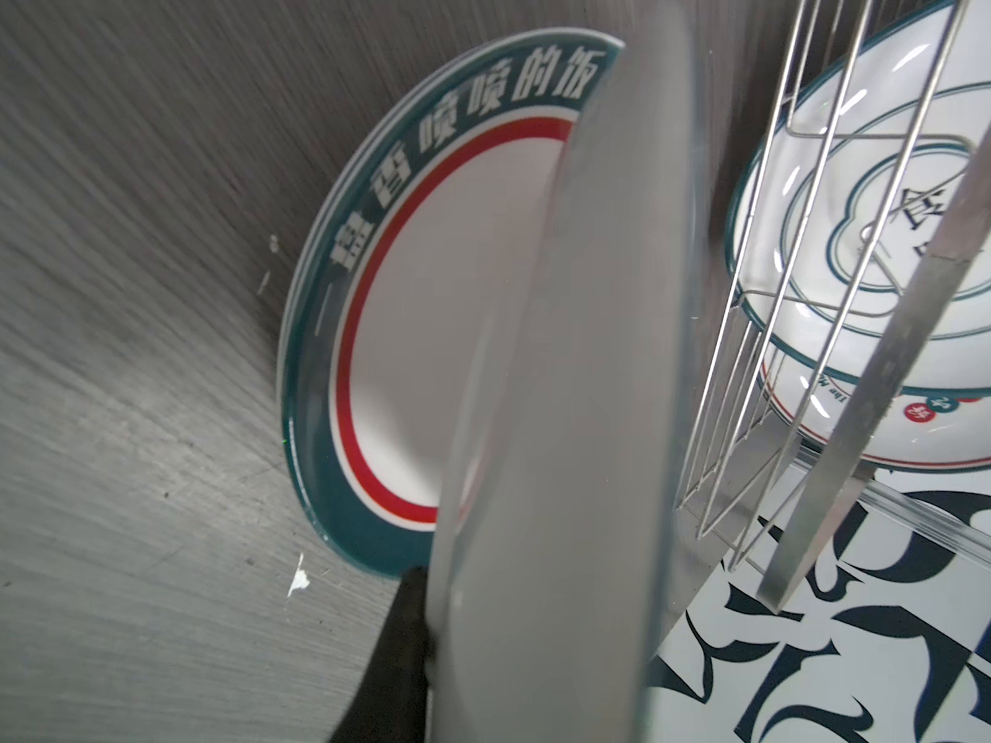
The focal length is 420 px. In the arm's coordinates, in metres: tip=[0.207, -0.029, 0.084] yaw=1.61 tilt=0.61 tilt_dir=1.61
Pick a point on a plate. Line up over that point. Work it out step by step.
Plate: at (430, 218)
Going straight down, the gripper lands at: (351, 465)
Error right in the image: about 0.037 m
Error up in the image: about 0.067 m
Image right, in the arm's axes = (cos(yaw), sin(yaw)) = (cos(1.61), sin(1.61)) = (-0.039, 0.999)
Image up, in the arm's axes = (-sin(yaw), cos(yaw)) = (-0.999, -0.039)
Move = error right * image right + error up * image up = 0.037 * (-0.039, 0.999) + 0.067 * (-0.999, -0.039) = (-0.068, 0.034) m
New position = tip + move = (0.207, -0.029) + (-0.068, 0.034) = (0.139, 0.005) m
Distance to move = sqrt((-0.068)^2 + 0.034^2) = 0.076 m
Lined up to begin with (within 0.02 m)? 0.076 >= 0.02, so no
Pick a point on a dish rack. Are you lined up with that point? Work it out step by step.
Dish rack: at (819, 496)
Going straight down, the gripper lands at: (351, 465)
Error right in the image: about 0.238 m
Error up in the image: about -0.084 m
Image right, in the arm's axes = (cos(yaw), sin(yaw)) = (cos(1.61), sin(1.61)) = (-0.039, 0.999)
Image up, in the arm's axes = (-sin(yaw), cos(yaw)) = (-0.999, -0.039)
Move = error right * image right + error up * image up = 0.238 * (-0.039, 0.999) + (-0.084) * (-0.999, -0.039) = (0.075, 0.241) m
New position = tip + move = (0.207, -0.029) + (0.075, 0.241) = (0.282, 0.212) m
Distance to move = sqrt(0.075^2 + 0.241^2) = 0.252 m
Lined up (within 0.02 m)? 0.252 >= 0.02, so no
